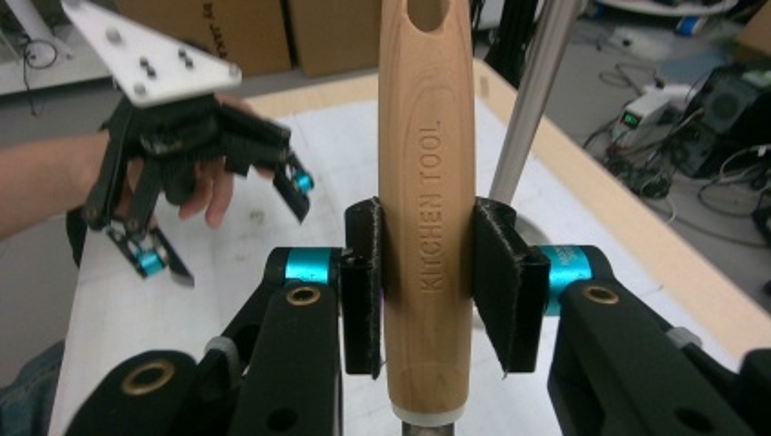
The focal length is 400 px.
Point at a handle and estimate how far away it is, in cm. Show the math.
Pixel: (426, 91)
Edges: (384, 213), (471, 213)
Size in pixels = 471 - 384 = 87 px
Actual size ≈ 1.8 cm
Depth = focal length × actual size / size in pixels = 400 × 1.8 / 87 = 8.3 cm
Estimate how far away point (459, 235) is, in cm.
8.2
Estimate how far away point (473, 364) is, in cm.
31.3
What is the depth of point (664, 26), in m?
2.280
